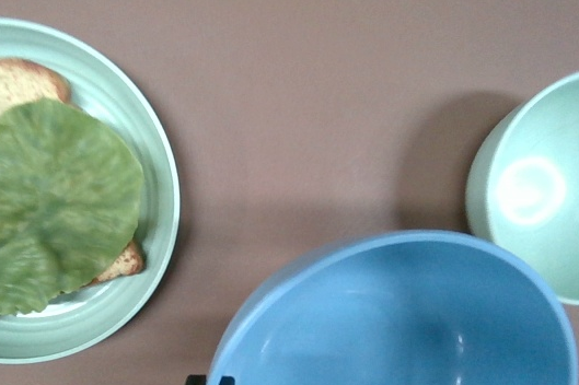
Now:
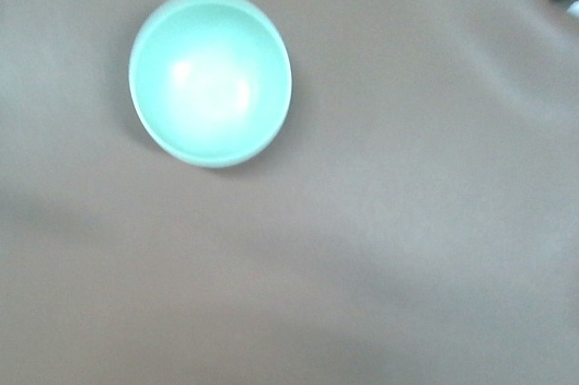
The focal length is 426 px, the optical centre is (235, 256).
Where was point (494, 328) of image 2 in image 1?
out of view
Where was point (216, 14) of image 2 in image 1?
[560, 95]
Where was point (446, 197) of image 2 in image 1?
out of view
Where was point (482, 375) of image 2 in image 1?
out of view
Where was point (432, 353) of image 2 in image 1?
out of view
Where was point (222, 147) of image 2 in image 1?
out of view
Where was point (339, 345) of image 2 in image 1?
out of view
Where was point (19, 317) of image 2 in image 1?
out of view
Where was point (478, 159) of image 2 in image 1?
out of view
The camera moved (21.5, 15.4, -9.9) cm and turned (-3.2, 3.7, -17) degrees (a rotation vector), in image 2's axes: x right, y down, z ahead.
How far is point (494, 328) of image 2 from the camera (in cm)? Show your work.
In image 1: out of view, so can't triangulate
Depth by eye ≈ 49.0 cm
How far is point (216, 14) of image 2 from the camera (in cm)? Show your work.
In image 1: (560, 95)
Lens distortion: small
Corrected for the turn = (560, 95) rotated by (3.2, -3.7, 17) degrees = (558, 172)
Shift in x = 558 - 216 = 342 px
Pixels from centre = 558 - 235 = 323 px
Depth = (focal length · move right - pixels from centre · move ahead) / shift = (426 · 21.5 - 323 · (-9.9)) / 342 = (9159 - (-3197.7)) / 342 = 12356.7 / 342 = 36.1 cm
